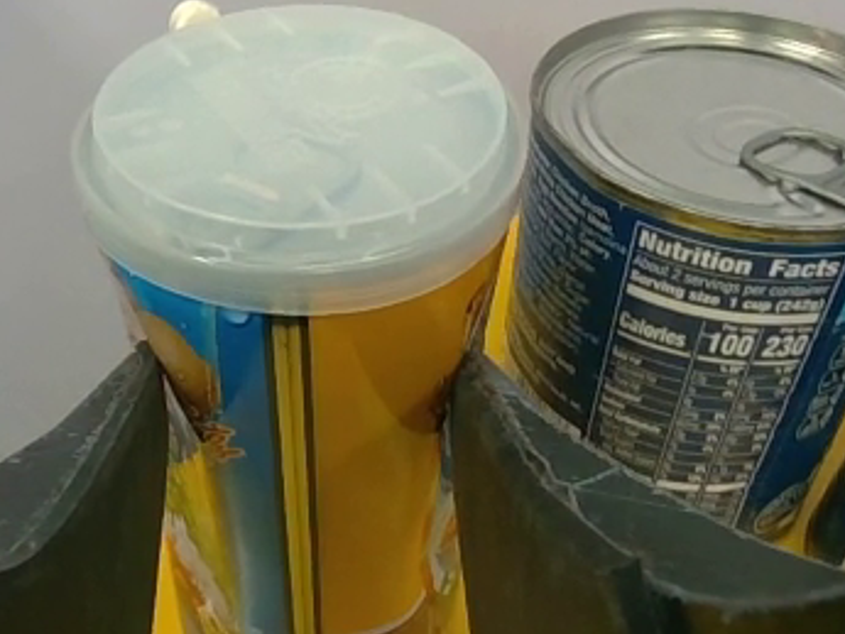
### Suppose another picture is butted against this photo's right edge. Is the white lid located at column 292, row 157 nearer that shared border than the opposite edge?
no

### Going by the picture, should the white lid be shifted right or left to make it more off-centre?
left

